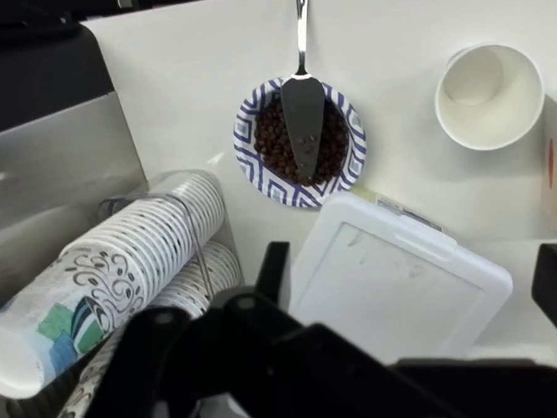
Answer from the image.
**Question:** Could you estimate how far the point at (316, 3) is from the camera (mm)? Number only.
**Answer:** 476

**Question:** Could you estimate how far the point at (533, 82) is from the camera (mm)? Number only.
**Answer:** 359

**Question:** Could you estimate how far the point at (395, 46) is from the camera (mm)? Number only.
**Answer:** 471

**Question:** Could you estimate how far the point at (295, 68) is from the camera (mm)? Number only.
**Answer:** 509

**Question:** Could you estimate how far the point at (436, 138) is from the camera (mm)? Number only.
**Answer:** 498

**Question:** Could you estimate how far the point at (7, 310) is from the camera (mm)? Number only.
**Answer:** 344

